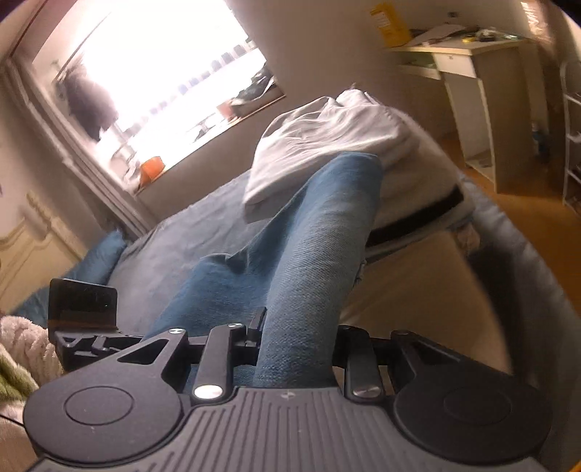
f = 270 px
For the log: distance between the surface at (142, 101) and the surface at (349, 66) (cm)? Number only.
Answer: 194
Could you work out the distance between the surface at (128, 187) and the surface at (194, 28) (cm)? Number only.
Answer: 152
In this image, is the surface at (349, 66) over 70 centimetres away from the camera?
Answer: Yep
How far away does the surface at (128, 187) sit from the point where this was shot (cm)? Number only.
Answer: 194
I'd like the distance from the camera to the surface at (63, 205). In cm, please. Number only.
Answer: 154
